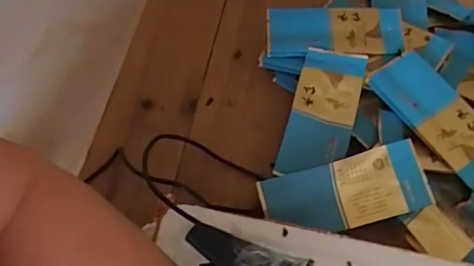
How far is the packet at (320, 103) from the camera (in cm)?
42.3
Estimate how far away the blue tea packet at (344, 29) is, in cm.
46.1
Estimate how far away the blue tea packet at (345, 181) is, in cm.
37.9
